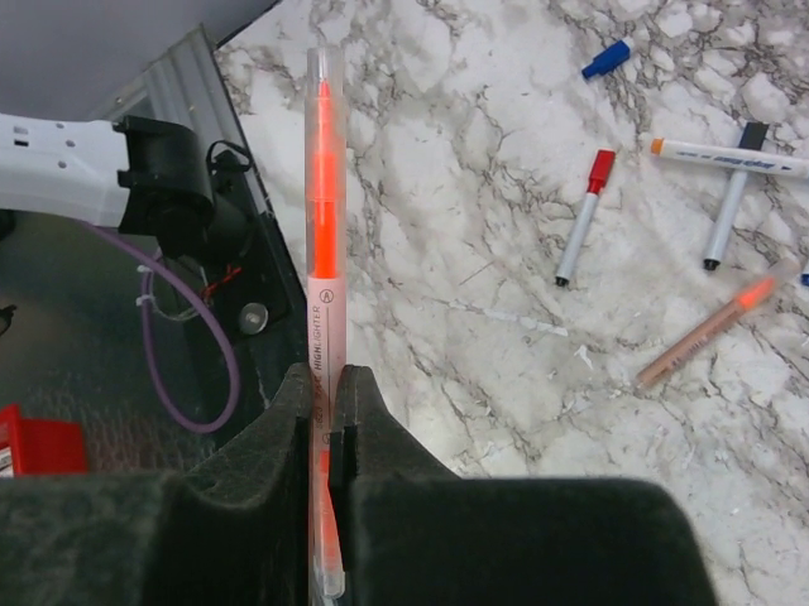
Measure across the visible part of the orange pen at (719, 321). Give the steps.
Physical span ≈ 12.3 cm
Edges: (638, 385), (795, 262)
Span in the image = sqrt((795 - 638)^2 + (385 - 262)^2) = 199 px
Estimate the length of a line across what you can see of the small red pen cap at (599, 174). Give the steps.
Physical span ≈ 3.3 cm
Edges: (593, 194), (607, 150)
Span in the image = sqrt((607 - 593)^2 + (194 - 150)^2) = 46 px
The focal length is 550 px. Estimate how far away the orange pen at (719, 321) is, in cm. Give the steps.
Distance from the camera = focal length * physical span / span in the image = 550 * 12.3 / 199 = 34.0 cm
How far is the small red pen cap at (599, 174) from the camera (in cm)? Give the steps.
Distance from the camera = focal length * physical span / span in the image = 550 * 3.3 / 46 = 39.5 cm
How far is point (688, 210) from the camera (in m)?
0.374
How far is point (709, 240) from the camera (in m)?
0.359
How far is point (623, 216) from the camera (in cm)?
39.0
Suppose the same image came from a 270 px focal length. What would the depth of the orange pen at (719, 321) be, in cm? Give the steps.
Distance from the camera = focal length * physical span / span in the image = 270 * 12.3 / 199 = 16.7 cm
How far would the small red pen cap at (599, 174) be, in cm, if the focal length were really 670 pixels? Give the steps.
Distance from the camera = focal length * physical span / span in the image = 670 * 3.3 / 46 = 48.1 cm
